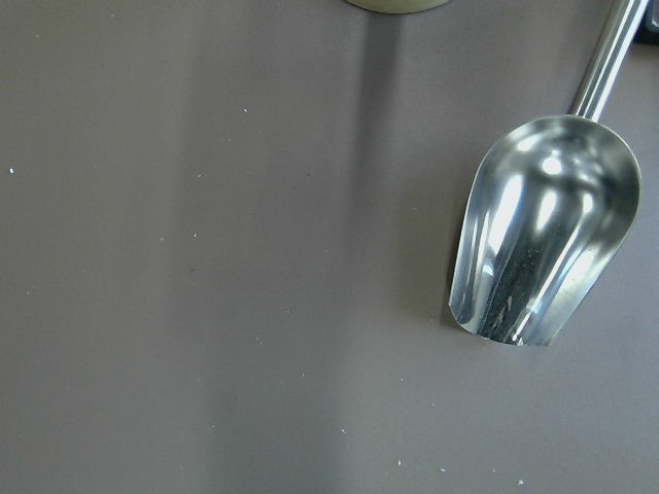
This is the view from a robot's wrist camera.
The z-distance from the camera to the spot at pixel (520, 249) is 312 mm.
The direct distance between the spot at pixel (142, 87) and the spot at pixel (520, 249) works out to 290 mm.
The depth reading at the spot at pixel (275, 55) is 345 mm.
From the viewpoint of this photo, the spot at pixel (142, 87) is 348 mm away.
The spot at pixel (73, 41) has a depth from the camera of 354 mm.
